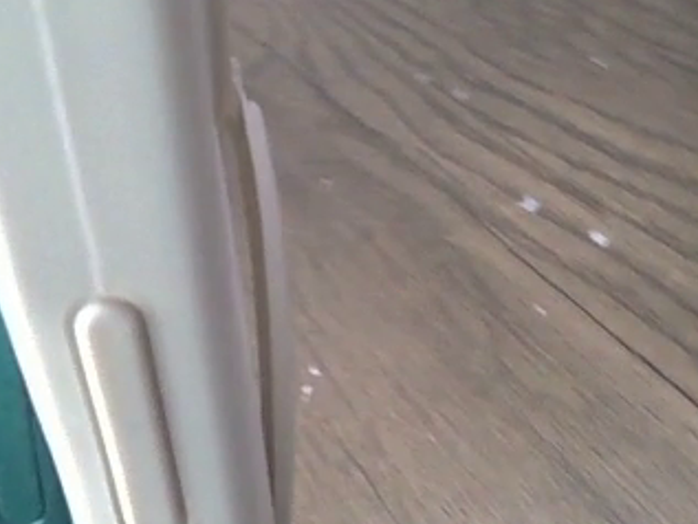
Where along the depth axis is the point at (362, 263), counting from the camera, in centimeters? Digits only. 36.7
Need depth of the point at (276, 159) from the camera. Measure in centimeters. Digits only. 43.4
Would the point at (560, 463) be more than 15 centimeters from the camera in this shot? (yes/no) Yes
